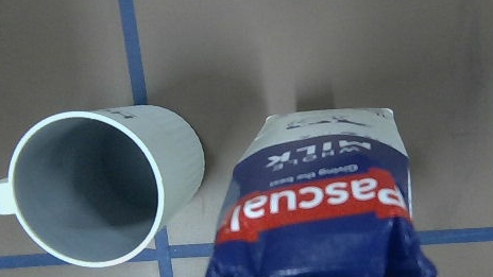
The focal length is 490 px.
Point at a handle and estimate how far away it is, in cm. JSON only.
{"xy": [2, 192], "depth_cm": 26.7}
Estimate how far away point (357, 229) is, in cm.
12.7
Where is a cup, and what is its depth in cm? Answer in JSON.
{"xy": [99, 178], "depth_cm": 33.7}
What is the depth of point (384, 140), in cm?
18.7
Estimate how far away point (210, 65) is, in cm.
32.3
